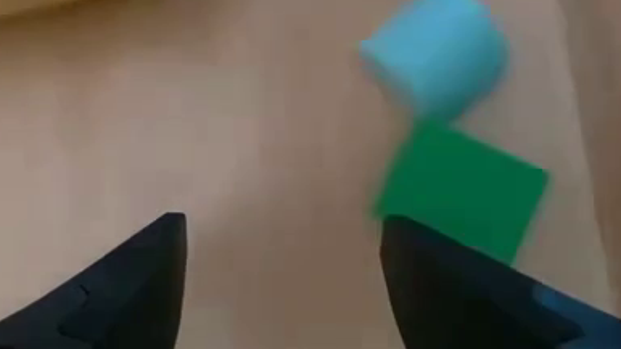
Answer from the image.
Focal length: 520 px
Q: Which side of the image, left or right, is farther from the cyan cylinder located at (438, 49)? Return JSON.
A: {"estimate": "left"}
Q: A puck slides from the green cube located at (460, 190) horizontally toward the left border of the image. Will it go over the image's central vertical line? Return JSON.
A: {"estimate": "yes"}
